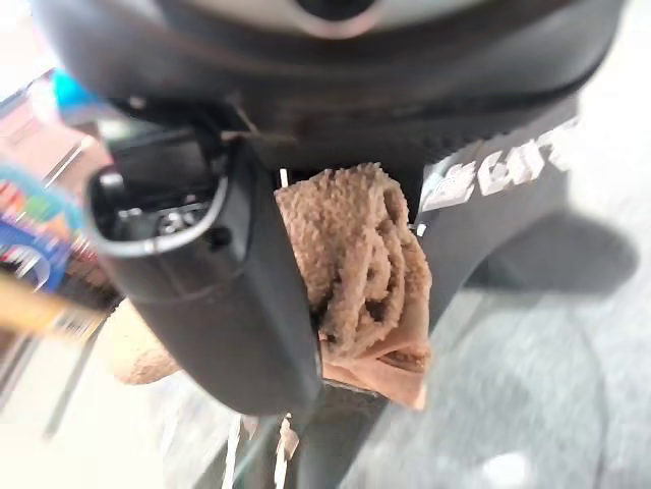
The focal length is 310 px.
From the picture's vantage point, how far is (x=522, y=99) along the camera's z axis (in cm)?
5.4

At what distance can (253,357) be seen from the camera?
0.241 feet

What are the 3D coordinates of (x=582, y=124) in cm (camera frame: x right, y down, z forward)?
(12.3, -6.2, 14.7)

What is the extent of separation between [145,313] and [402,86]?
64mm

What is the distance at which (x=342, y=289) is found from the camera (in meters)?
0.084

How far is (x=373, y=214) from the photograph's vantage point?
83 mm

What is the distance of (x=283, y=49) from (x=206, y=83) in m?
0.014

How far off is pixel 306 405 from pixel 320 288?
35 mm

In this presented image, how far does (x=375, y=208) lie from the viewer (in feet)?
0.275

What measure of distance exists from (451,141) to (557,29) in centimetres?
2.3

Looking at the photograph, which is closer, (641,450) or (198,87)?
(198,87)

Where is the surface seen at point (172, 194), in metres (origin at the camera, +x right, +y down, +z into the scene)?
(-0.029, -0.012, 0.059)

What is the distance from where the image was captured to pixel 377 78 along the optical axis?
0.050 metres

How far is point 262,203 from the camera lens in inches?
2.49

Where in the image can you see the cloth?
(357,281)

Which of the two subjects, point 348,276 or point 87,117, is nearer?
point 87,117

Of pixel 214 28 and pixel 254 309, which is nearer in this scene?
pixel 214 28

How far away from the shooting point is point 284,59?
0.155 feet
